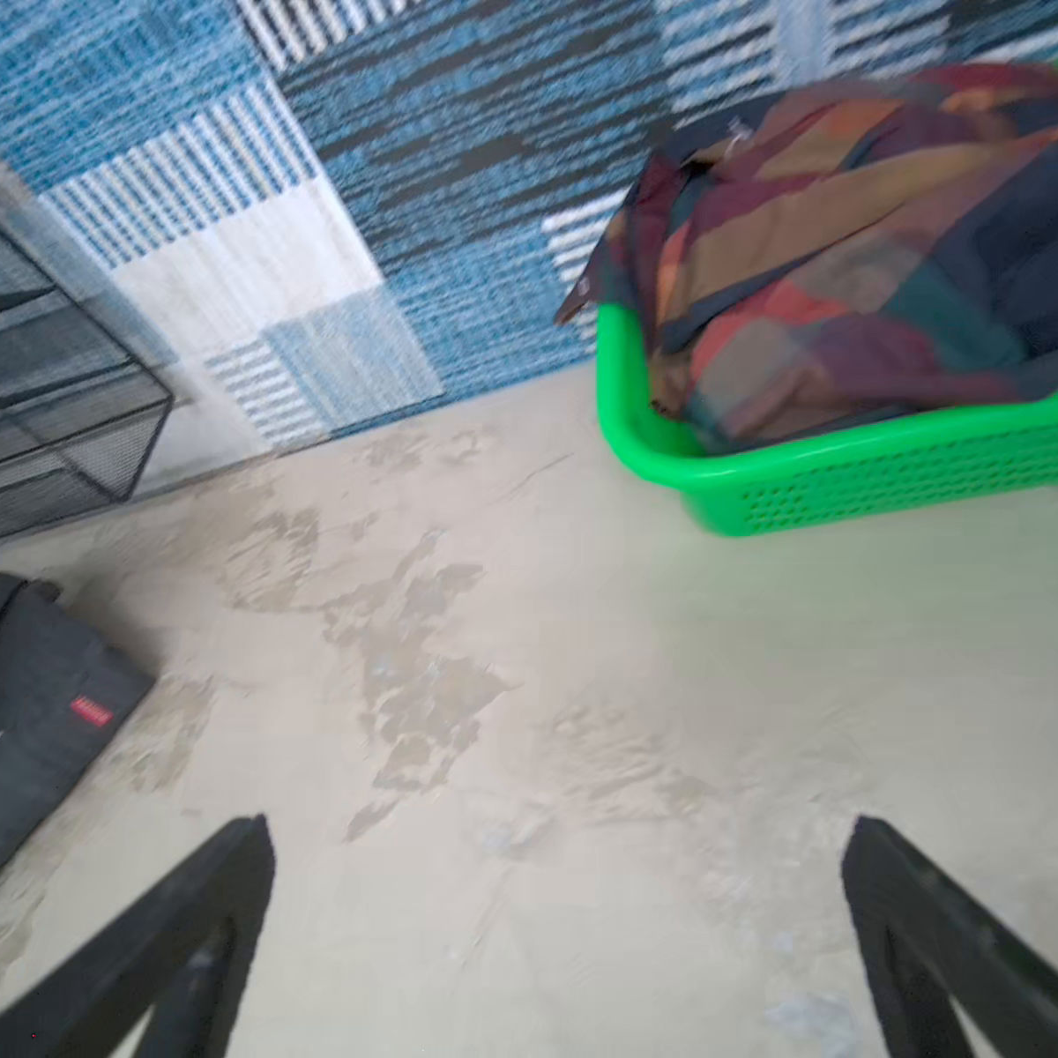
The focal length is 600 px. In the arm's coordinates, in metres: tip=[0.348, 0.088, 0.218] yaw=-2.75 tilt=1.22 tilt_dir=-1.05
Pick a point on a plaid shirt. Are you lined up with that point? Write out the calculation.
Plaid shirt: pixel (957, 240)
Where the gripper would land, going straight down: (724, 999)
Offset right in the image ≈ 0.158 m
Offset up in the image ≈ 0.220 m
Image right, in the arm's axes = (cos(yaw), sin(yaw)) = (cos(-2.75), sin(-2.75)) = (-0.924, -0.382)
Image up, in the arm's axes = (-sin(yaw), cos(yaw)) = (0.382, -0.924)
Move = offset right · image right + offset up · image up = 0.158 · (-0.924, -0.382) + 0.220 · (0.382, -0.924) = (-0.062, -0.264) m
Goal = tip + move = (0.348, 0.088) + (-0.062, -0.264) = (0.286, -0.176) m
Length of the move = √((-0.062)² + (-0.264)²) = 0.271 m
Lined up (within 0.02 m)? 0.271 ≥ 0.02, so no
